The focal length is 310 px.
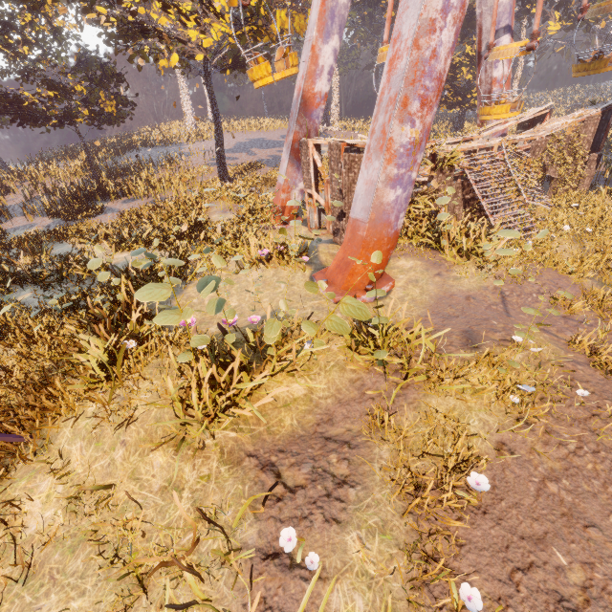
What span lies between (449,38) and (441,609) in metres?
11.0

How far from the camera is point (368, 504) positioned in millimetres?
4207

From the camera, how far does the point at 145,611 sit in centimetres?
363

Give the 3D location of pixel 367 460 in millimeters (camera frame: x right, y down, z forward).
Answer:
(983, 2462, 4879)

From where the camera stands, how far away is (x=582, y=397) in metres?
5.51

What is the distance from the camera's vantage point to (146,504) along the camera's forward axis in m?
4.92

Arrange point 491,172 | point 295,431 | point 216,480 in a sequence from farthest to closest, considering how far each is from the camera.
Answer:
point 491,172 > point 295,431 > point 216,480

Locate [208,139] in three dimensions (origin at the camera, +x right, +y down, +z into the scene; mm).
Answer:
(-13223, -22733, 41688)

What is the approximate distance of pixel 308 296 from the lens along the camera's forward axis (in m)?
9.80

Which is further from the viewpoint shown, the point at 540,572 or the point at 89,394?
the point at 89,394

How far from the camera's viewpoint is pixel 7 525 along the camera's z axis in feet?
15.2

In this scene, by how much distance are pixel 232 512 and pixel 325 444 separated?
6.11 ft

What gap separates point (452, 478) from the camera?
425 centimetres

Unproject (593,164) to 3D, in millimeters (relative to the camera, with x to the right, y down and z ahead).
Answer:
(14042, -6892, 14953)

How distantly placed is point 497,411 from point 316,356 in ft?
11.9

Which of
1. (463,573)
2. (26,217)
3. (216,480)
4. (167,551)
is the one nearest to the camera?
(463,573)

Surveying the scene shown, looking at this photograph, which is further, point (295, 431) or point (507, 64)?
point (507, 64)

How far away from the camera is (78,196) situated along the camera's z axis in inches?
875

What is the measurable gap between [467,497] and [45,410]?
7588 millimetres

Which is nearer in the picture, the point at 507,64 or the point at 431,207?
the point at 431,207

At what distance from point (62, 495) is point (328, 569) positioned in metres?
4.51

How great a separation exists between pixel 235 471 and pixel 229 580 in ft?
4.86

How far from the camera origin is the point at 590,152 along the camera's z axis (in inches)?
599
